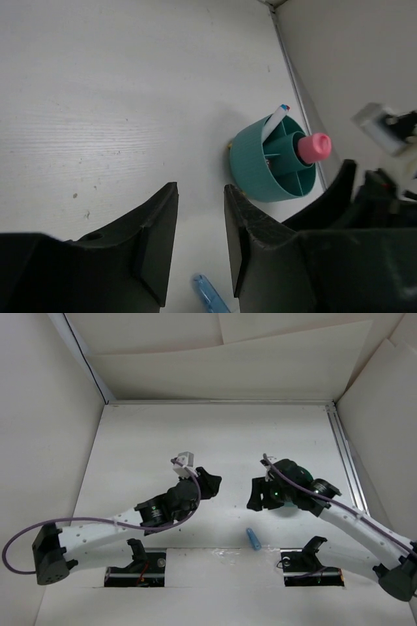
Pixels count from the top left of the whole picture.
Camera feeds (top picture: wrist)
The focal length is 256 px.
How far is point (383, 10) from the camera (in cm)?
61.2
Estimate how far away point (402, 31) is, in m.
0.588
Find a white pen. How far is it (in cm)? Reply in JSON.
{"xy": [277, 120], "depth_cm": 42.5}
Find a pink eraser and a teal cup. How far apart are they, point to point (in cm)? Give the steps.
Pink eraser: pixel (314, 146), depth ≈ 37.6 cm
Teal cup: pixel (277, 166), depth ≈ 42.1 cm
Difference across the image ≈ 5.2 cm
Depth difference = 42.1 - 37.6 = 4.5 cm
Distance = sqrt(difference across the image^2 + depth difference^2) = sqrt(5.2^2 + 4.5^2) = 6.9 cm
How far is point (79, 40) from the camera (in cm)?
35.5
